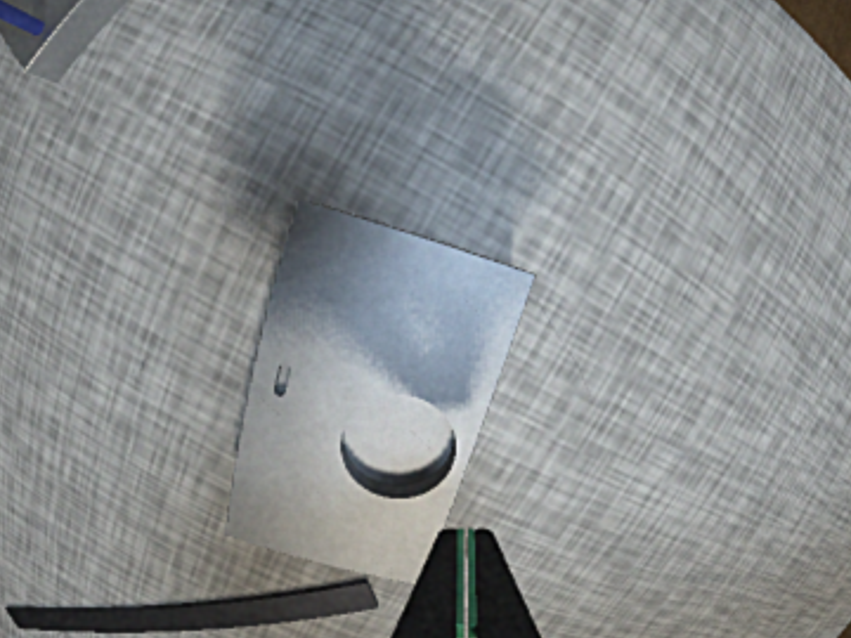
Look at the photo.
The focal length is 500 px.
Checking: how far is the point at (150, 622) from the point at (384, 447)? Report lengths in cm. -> 19.4 cm
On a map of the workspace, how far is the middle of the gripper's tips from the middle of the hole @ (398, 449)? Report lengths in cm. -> 2.0 cm
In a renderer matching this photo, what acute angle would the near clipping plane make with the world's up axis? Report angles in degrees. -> 79°
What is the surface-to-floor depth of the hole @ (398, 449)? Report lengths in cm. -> 1.0 cm
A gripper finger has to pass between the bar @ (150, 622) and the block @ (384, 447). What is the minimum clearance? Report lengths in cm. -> 3.3 cm
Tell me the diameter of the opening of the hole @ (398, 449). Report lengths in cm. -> 4.1 cm
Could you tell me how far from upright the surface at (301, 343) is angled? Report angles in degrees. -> 90°
